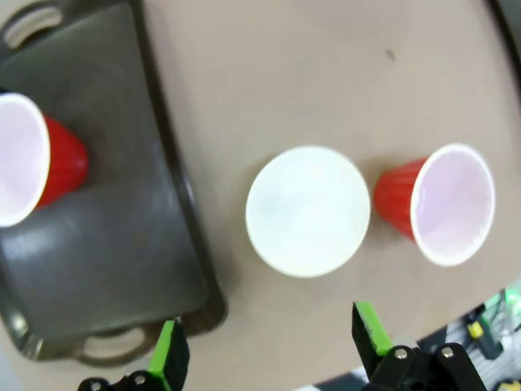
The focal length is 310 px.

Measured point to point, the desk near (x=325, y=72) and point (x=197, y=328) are 11.6 inches apart.
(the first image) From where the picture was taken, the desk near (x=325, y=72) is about 12.2 inches away.
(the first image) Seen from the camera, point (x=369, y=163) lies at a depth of 12.6 inches.
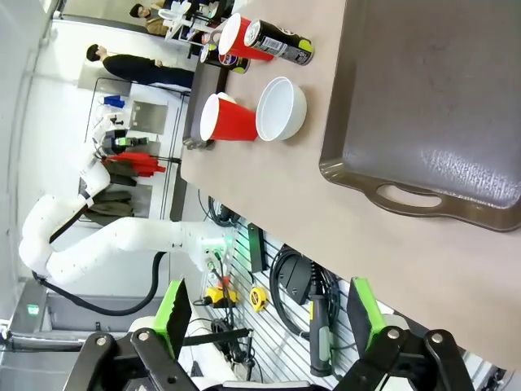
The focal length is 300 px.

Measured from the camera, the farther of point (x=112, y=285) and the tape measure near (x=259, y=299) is point (x=112, y=285).
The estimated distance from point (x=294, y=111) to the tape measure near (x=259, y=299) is 21.8 inches.
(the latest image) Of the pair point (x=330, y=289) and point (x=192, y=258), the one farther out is point (x=192, y=258).
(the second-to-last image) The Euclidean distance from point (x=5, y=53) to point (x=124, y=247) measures 10.7 inches.
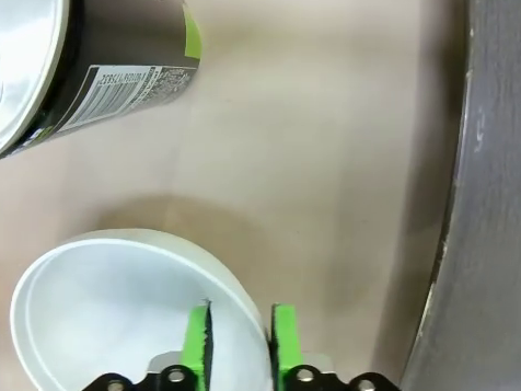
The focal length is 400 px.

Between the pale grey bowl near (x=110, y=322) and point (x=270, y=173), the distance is 4.1 inches.
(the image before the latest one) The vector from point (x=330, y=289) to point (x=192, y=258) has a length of 22.7 inches.
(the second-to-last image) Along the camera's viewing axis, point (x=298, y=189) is 19.3 inches out.
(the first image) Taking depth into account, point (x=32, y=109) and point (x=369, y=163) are 12.4 inches apart.
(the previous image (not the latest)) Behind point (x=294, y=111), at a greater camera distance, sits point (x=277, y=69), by 4.4 inches.
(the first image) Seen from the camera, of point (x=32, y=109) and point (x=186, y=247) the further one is point (x=186, y=247).
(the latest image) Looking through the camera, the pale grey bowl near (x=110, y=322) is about 6.9 inches away.
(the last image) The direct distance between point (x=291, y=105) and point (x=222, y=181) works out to 1.7 inches.
